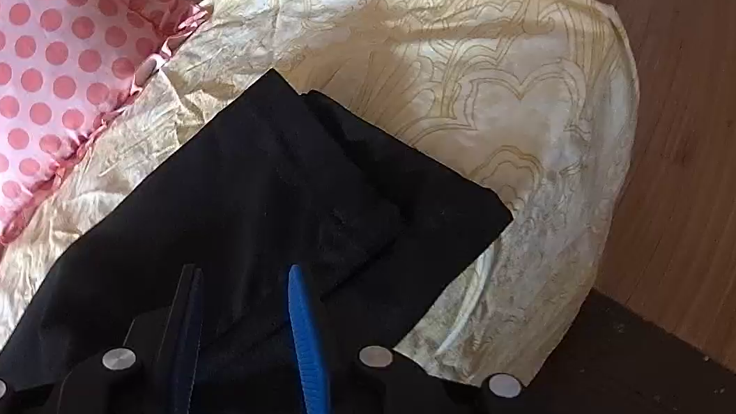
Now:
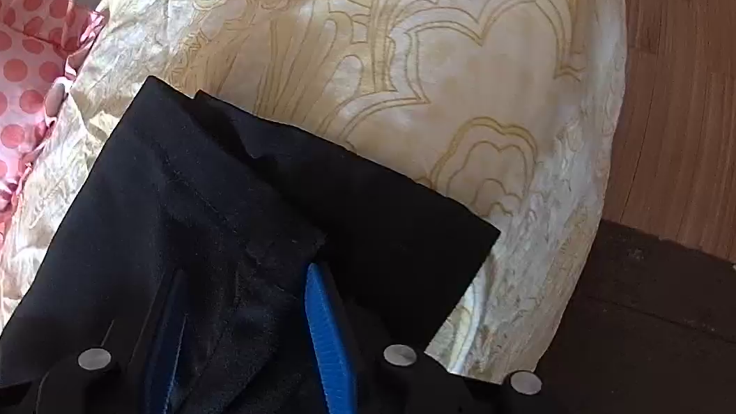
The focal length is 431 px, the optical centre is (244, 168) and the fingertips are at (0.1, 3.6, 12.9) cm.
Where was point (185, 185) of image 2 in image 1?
[294, 154]
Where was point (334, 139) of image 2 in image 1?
[407, 142]
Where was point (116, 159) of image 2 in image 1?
[231, 125]
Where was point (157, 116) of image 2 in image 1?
[277, 99]
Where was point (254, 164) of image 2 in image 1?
[349, 150]
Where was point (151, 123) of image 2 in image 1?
[270, 104]
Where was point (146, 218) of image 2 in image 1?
[250, 174]
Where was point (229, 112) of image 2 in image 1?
[335, 108]
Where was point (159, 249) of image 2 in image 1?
[260, 198]
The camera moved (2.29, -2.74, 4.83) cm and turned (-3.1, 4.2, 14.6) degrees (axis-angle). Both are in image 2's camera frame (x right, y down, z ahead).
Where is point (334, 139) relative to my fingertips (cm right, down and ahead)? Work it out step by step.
Match in image 1: (407, 142)
Lens distortion: small
Without the rotation = (407, 142) rotated by (3.1, -4.2, -14.6) degrees = (359, 84)
Parallax in y = 84 - 139 = -55 px
Pixels from centre = 84 - 168 = -84 px
Depth = (focal length * move down - pixels from centre * move ahead) / parallax = (431 * (-2.74) - (-84) * 4.83) / (-55) = (-1180.94 - (-405.72)) / (-55) = -775.22 / (-55) = 14.1 cm
Right of the camera = (x - centre x) * depth / focal length = (334 - 244) * 14.1 / 431 = 2.9 cm
Down from the camera = (y - centre y) * depth / focal length = (139 - 168) * 14.1 / 431 = -0.9 cm
From the fingertips = (right, down, depth) - fingertips = (2.9, -0.9, 14.1) - (0.1, 3.6, 12.9) = (2.8, -4.5, 1.2) cm
Is that point where the fingertips would close? no
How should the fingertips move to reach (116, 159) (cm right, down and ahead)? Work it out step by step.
Match in image 1: (231, 125)
Lens distortion: small
Without the rotation = (231, 125) rotated by (3.1, -4.2, -14.6) degrees = (186, 110)
Parallax in x = 186 - 116 = 70 px
Pixels from centre = 186 - 244 = -58 px
Depth = (focal length * move right - pixels from centre * move ahead) / parallax = (431 * 2.29 - (-58) * 4.83) / 70 = (986.99 - (-280.14)) / 70 = 1267.13 / 70 = 18.1 cm
Right of the camera: about -5.6 cm
Down from the camera: about -0.4 cm
From the fingertips = (right, down, depth) - fingertips = (-5.6, -0.4, 18.1) - (0.1, 3.6, 12.9) = (-5.7, -4.0, 5.2) cm
Is that point where the fingertips would close? no
